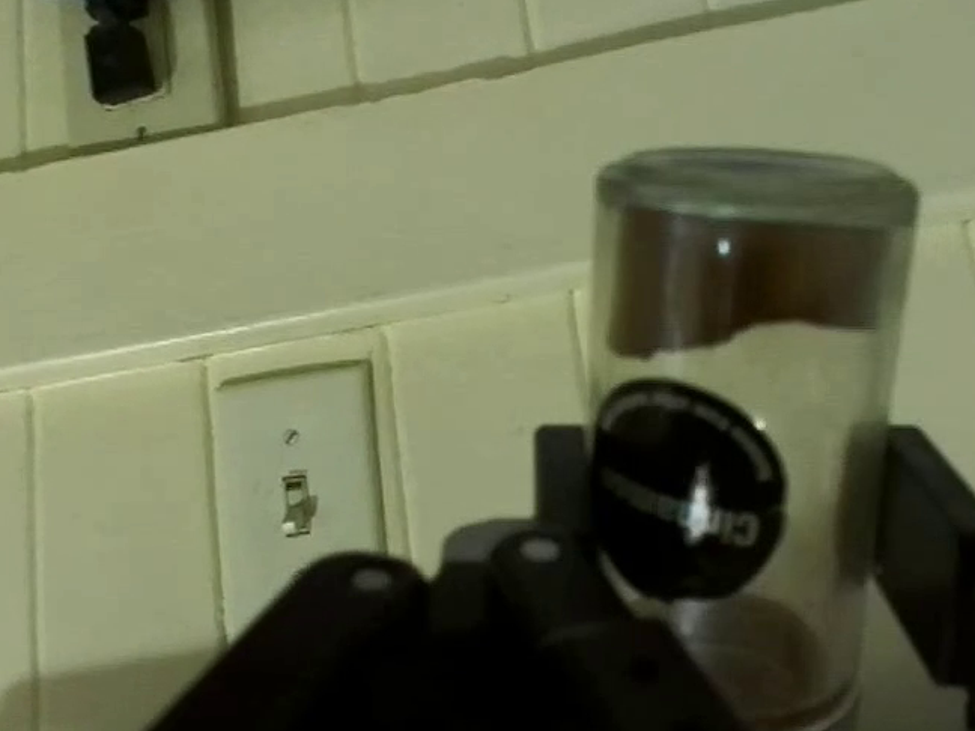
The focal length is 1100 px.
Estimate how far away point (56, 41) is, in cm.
54.1
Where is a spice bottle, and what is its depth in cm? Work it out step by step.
Location: (756, 385)
Edge pixels: (591, 420), (879, 456)
Apparent size = sqrt((879 - 591)^2 + (456 - 420)^2) = 290 px
Real size ≈ 3.8 cm
Depth = focal length * real size / apparent size = 1100 * 3.8 / 290 = 14.4 cm
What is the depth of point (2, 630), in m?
0.47
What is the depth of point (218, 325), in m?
0.47
